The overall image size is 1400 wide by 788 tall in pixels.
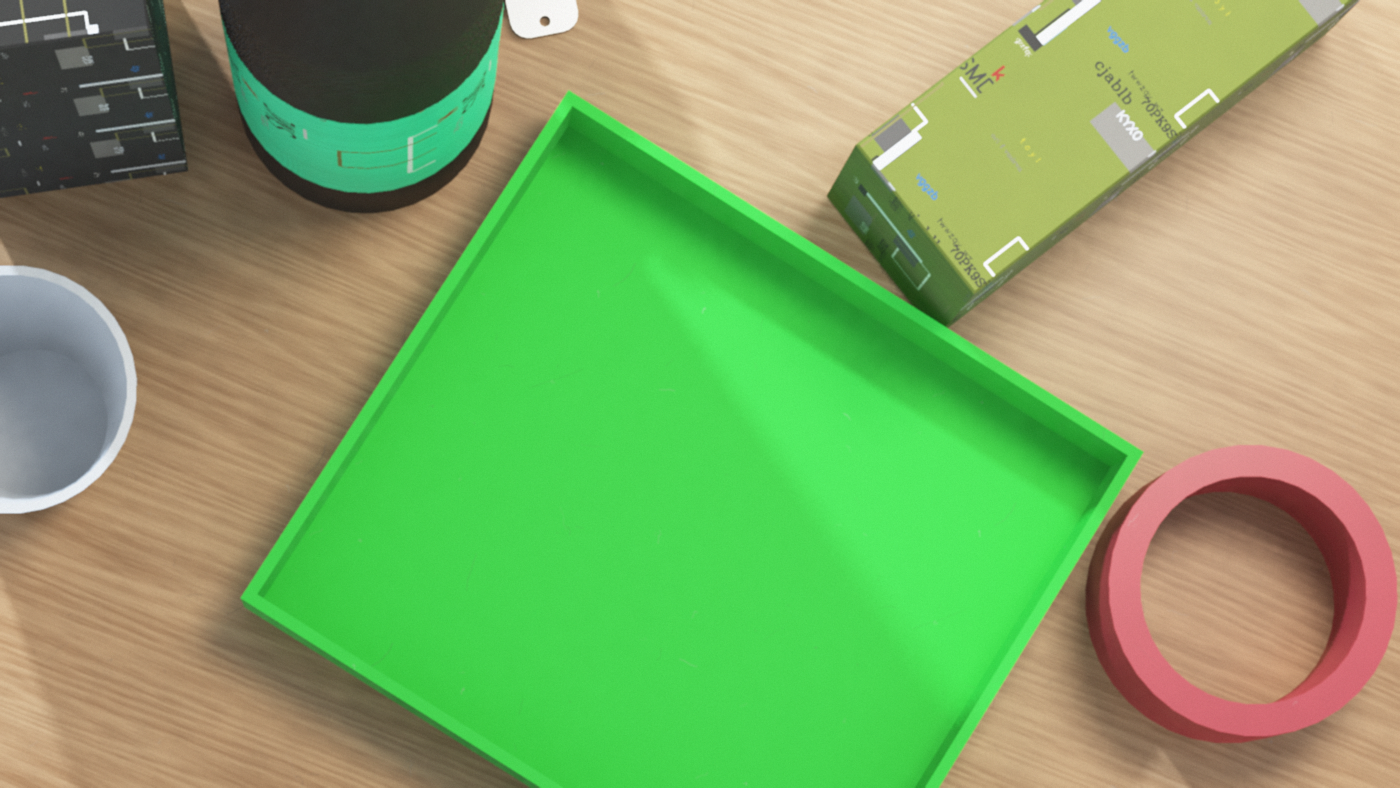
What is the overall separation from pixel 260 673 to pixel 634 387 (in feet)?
0.52

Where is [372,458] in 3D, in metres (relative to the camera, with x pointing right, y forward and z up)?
(-0.111, 1.402, -0.022)

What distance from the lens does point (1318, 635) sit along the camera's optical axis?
1.42 meters

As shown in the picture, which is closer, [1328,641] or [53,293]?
[53,293]

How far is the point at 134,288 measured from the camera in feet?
4.62

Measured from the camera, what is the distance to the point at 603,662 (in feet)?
4.59

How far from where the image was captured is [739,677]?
4.598 ft

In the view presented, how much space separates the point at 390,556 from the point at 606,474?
0.08 metres

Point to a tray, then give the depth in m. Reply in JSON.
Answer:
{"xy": [686, 498], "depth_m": 1.408}

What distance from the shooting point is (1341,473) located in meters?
1.43

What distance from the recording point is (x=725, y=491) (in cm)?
141.0

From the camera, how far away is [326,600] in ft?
4.58

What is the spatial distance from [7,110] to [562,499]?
0.807 feet

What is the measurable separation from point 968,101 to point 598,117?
0.13 meters

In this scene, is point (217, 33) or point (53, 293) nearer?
point (53, 293)

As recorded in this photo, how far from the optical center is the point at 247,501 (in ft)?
4.59

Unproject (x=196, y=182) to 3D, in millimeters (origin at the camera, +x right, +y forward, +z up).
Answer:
(-172, 1414, 72)
